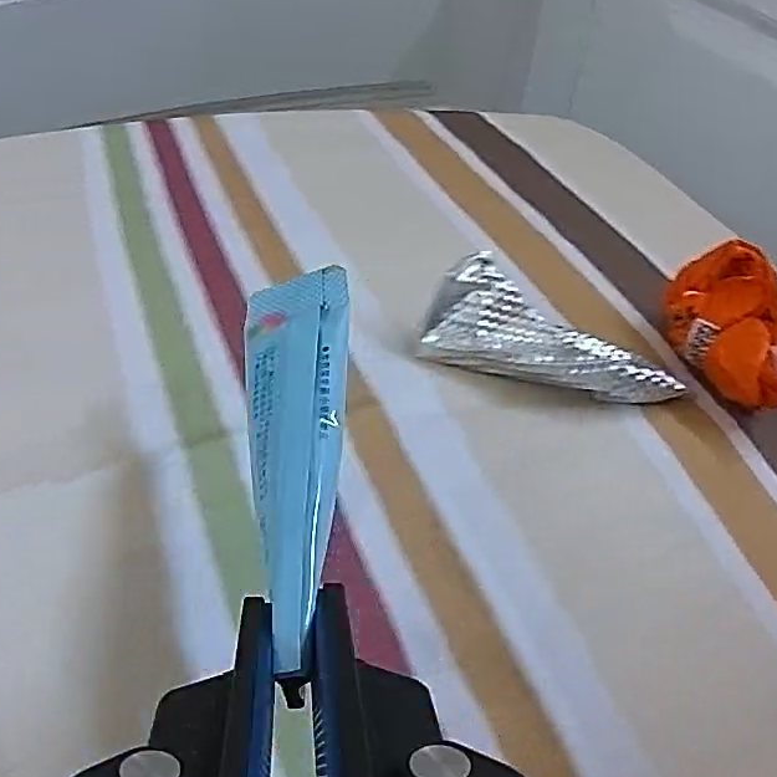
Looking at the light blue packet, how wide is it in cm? 1.5 cm
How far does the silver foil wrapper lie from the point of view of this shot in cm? 20.5 cm
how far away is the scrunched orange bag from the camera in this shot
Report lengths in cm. 20.3 cm
